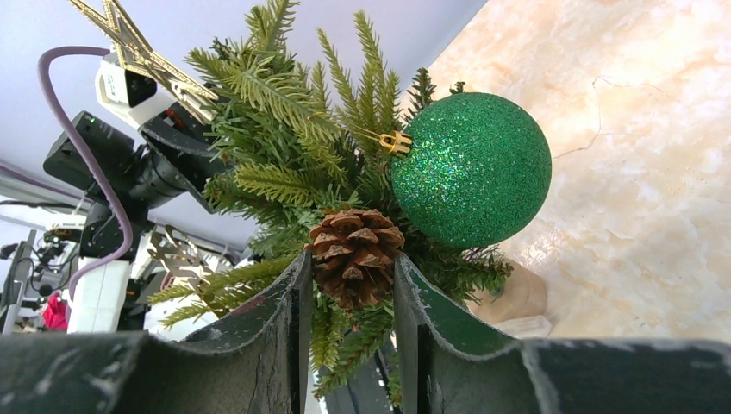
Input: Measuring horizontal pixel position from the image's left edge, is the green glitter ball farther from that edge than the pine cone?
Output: yes
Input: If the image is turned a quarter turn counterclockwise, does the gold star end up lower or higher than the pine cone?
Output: lower
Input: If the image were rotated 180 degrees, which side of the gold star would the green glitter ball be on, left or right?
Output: left
